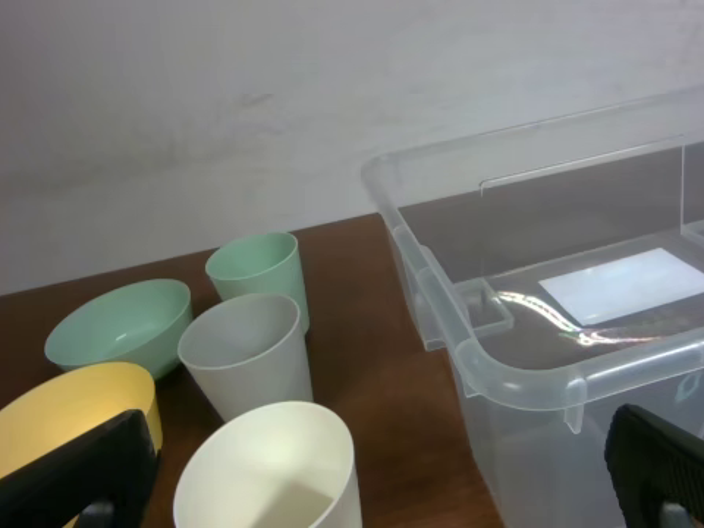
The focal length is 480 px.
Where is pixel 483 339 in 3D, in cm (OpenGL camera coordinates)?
(10.3, -5.9, -36.7)

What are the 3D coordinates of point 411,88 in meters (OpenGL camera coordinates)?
(0.072, 0.212, -0.571)

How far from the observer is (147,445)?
97 millimetres

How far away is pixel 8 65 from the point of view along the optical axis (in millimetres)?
527

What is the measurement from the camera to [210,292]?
530mm

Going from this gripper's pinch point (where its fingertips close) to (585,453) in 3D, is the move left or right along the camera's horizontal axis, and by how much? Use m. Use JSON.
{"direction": "right", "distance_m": 0.087}

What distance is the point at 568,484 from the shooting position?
0.19 m

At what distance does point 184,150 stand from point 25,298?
0.27 metres

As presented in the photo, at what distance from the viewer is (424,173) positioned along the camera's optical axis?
1.268 ft

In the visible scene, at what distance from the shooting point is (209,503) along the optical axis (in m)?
0.23

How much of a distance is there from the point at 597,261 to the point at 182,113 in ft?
1.56

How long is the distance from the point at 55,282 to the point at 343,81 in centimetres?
45.0

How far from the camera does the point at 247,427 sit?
24.4cm

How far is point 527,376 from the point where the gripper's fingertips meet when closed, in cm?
7.8

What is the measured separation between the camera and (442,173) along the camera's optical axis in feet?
1.27

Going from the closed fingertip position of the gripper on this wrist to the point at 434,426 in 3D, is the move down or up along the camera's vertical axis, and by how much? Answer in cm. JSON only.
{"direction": "down", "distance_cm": 7.4}

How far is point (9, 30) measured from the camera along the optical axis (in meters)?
0.52

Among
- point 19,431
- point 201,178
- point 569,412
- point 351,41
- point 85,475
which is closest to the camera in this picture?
point 85,475

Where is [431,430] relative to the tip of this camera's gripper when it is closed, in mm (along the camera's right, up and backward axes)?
(47, -76, -215)

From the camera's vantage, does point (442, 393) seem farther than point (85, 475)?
Yes

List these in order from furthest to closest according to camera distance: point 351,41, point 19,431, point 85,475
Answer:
point 351,41 → point 19,431 → point 85,475

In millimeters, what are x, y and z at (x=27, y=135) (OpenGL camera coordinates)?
(-364, 144, -559)

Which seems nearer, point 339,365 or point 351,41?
point 339,365

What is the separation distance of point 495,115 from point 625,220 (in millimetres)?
235

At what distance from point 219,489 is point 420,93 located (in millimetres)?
488

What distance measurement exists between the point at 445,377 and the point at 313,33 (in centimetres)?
40.6

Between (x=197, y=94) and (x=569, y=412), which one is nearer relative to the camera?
(x=569, y=412)
